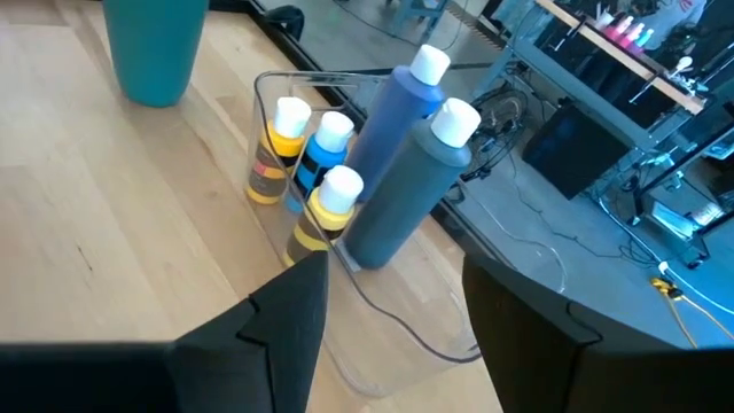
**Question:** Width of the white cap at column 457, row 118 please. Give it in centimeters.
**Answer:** 2.8 centimetres

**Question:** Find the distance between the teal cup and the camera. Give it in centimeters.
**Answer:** 30.4 centimetres

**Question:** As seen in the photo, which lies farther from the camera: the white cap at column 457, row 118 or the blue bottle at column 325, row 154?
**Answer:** the blue bottle

